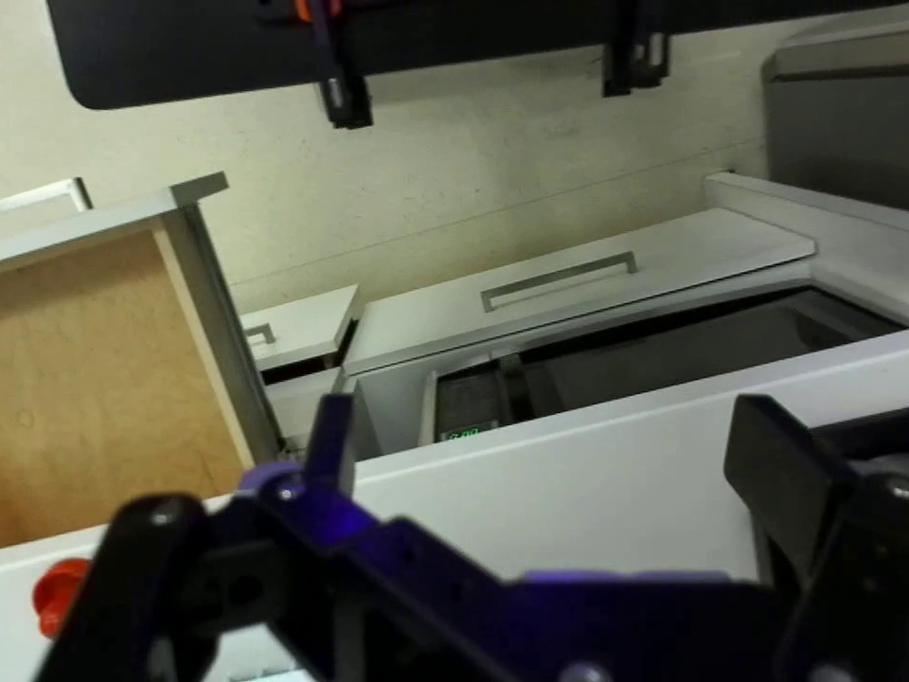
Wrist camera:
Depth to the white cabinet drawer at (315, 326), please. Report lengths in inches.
45.5 inches

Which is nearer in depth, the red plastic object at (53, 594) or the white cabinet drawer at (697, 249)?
the red plastic object

